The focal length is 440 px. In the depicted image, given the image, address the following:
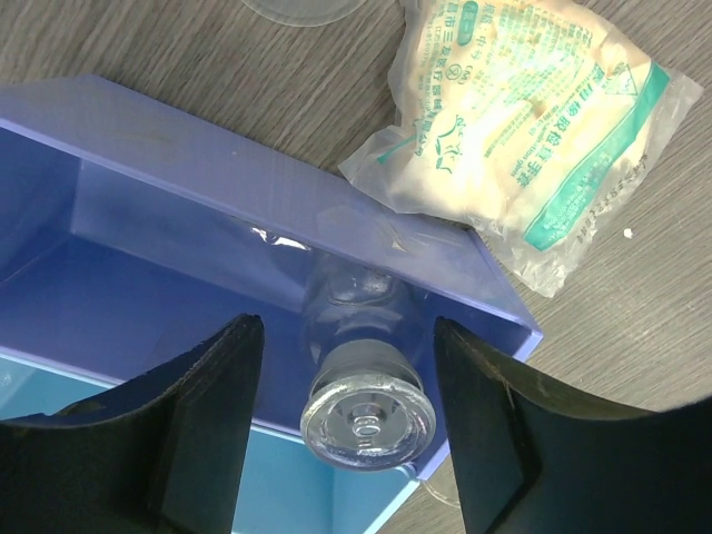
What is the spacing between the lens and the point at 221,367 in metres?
0.102

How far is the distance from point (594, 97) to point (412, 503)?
0.276 m

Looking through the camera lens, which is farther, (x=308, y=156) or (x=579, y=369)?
(x=579, y=369)

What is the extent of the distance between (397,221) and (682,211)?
0.133 metres

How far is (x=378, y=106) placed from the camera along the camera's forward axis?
0.548 feet

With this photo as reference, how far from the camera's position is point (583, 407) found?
0.069m

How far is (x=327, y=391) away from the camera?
4.58 inches

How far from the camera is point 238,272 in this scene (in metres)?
0.201

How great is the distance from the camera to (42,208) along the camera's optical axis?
6.21 inches

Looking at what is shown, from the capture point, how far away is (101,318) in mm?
157

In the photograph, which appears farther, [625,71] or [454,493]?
[454,493]

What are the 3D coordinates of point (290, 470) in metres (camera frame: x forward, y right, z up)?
(0.224, -0.034, -0.103)

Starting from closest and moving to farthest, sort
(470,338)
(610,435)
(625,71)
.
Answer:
(610,435)
(470,338)
(625,71)

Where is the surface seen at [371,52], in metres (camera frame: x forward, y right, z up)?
(0.157, 0.005, 0.078)

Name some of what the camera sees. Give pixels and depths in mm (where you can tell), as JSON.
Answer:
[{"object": "small clear bottle", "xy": [367, 415]}, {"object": "blue box", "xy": [201, 200], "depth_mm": 110}]

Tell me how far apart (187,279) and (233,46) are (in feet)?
0.327

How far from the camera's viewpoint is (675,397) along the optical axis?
253 millimetres

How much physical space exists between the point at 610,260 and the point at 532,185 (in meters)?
0.080
